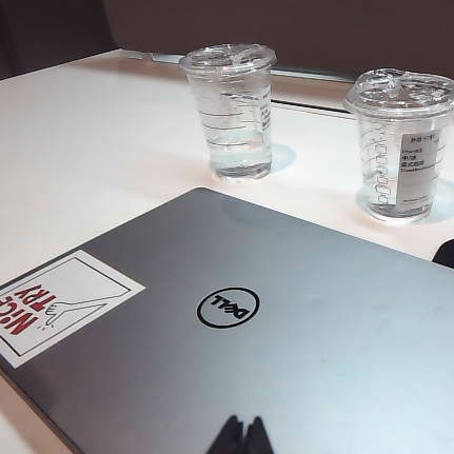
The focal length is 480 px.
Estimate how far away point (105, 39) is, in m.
1.174
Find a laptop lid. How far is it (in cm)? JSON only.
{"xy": [297, 359], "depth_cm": 26.2}
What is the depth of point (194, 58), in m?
0.472
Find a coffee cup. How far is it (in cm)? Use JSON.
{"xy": [231, 110], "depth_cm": 46.3}
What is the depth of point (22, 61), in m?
1.074
